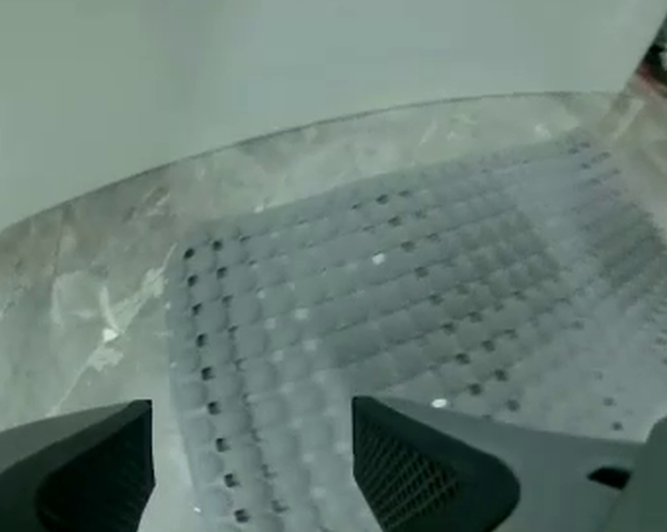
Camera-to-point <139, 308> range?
0.225 m
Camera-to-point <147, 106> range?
0.237 m
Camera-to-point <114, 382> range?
0.196 m
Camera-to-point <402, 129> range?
0.346 m
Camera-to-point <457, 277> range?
0.189 m
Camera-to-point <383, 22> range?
0.265 m
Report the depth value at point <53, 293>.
0.217 m
